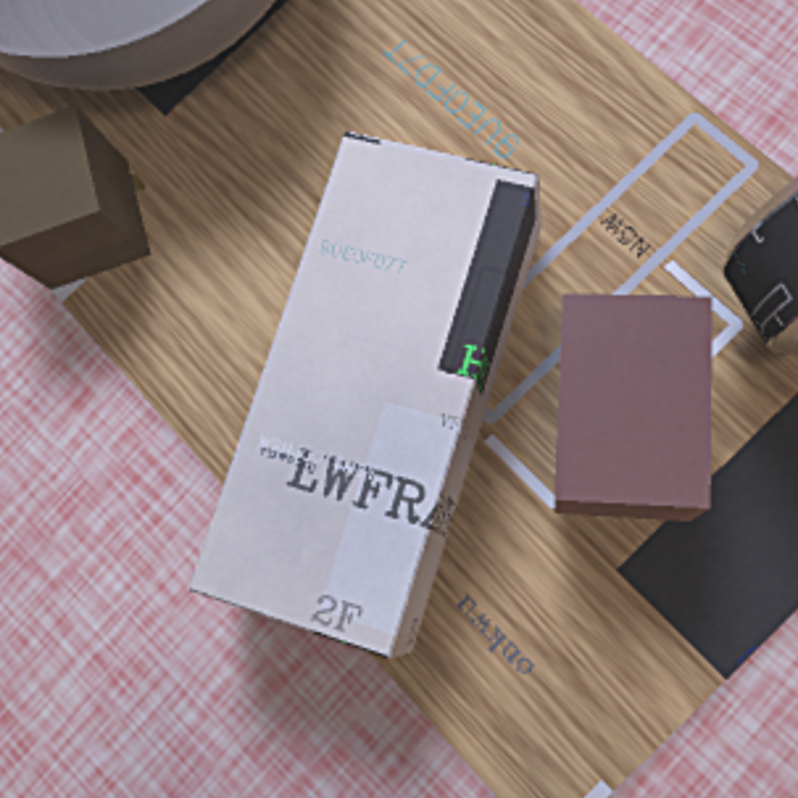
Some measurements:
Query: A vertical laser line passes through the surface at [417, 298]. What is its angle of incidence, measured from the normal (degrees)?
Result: 0
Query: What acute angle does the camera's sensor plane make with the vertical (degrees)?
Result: 74
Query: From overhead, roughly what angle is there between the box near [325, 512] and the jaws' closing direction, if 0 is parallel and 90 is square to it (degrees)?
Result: 73
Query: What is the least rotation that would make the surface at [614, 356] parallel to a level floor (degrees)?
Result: 0
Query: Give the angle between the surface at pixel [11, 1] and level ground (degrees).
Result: 43
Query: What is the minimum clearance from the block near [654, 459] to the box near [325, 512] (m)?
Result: 0.017
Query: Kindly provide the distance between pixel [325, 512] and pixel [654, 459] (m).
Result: 0.095
